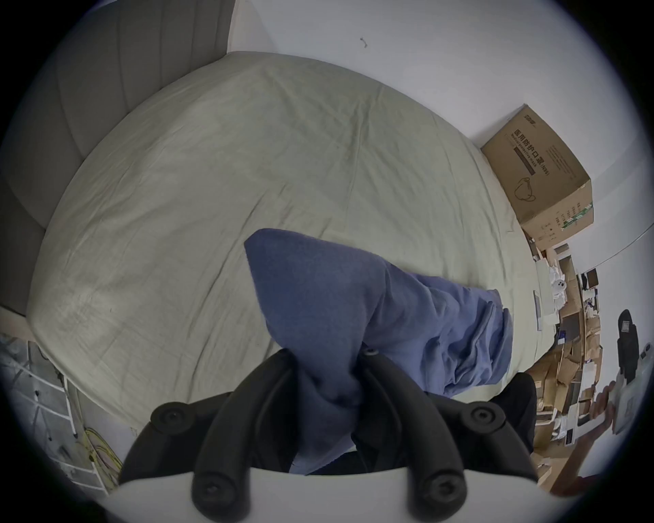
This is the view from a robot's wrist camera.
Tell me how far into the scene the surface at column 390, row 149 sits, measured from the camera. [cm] 34.7 centimeters
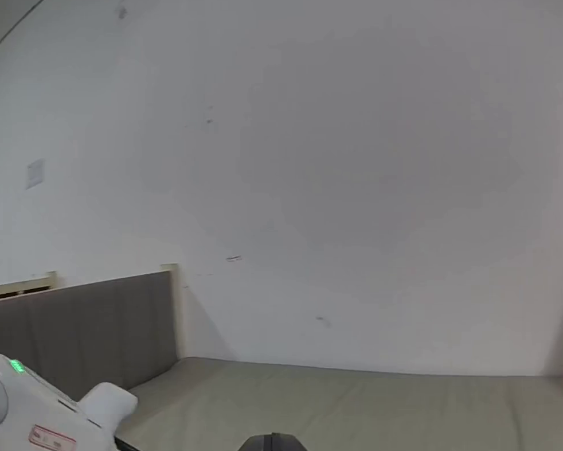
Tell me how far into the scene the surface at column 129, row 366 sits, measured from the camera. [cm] 91.2 centimeters
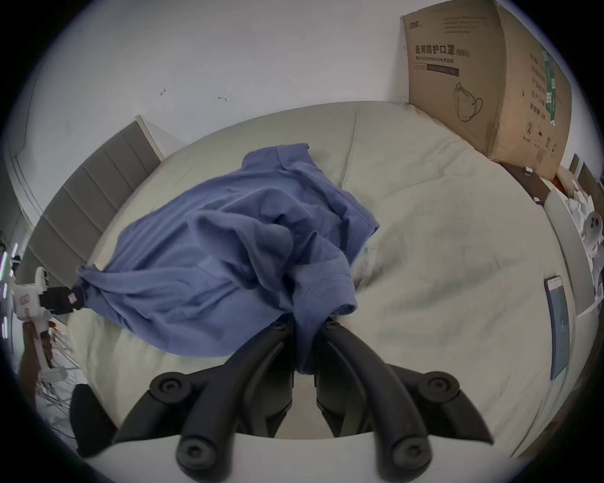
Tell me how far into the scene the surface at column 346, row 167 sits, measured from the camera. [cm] 27.9 centimeters
